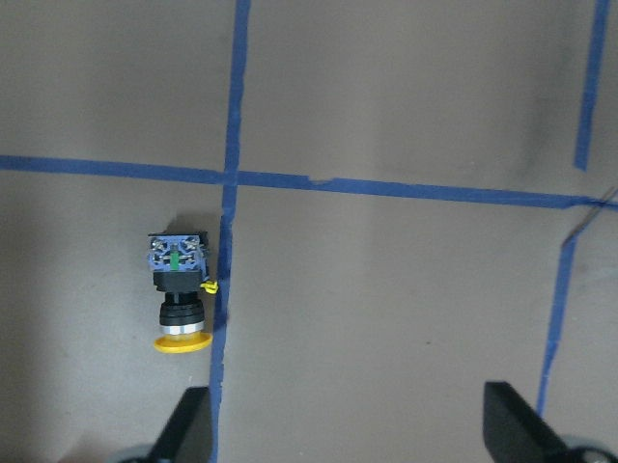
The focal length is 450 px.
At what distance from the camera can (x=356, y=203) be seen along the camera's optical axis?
0.314m

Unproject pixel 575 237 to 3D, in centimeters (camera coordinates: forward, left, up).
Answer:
(32.0, -18.9, -0.3)

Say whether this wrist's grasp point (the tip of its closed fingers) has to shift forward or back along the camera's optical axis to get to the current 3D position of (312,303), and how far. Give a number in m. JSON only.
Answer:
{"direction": "forward", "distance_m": 0.160}

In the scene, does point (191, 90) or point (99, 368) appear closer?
point (191, 90)

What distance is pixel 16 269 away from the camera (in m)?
0.314

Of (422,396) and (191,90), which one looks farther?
(422,396)

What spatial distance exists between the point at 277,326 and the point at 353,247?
0.079m

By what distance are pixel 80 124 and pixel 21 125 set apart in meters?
0.040

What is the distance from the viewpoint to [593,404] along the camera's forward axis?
0.334m

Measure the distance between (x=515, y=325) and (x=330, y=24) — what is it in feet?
0.816

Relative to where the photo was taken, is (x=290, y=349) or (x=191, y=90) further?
(x=290, y=349)

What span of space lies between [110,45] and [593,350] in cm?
40.4

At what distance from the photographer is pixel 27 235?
312mm

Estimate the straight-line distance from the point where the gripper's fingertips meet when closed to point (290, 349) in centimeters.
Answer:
16.8

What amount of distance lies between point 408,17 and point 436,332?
220mm

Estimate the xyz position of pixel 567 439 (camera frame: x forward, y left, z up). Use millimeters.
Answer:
(336, -194, -156)

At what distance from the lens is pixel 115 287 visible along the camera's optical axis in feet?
1.041

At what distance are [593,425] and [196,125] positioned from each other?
365 millimetres

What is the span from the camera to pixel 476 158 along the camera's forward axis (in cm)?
31.2

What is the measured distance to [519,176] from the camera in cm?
31.4

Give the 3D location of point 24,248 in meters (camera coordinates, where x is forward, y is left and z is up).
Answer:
(0.313, 0.200, -0.011)

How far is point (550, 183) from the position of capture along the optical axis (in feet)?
1.034

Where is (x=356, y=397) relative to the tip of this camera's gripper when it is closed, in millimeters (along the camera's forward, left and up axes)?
(168, -22, -63)

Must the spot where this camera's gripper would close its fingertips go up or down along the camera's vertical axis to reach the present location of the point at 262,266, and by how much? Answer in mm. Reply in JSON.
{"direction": "up", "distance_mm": 34}

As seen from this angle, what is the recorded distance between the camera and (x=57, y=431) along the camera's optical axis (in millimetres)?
327
